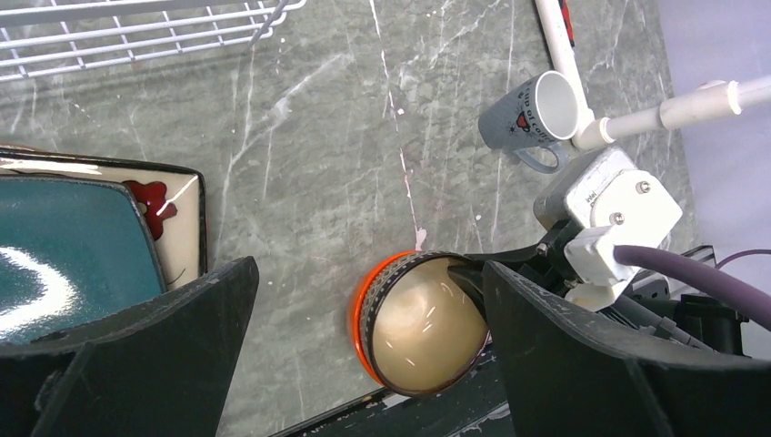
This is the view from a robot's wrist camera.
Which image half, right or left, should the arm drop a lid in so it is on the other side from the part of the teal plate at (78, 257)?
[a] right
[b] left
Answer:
a
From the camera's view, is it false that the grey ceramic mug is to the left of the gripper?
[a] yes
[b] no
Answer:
a
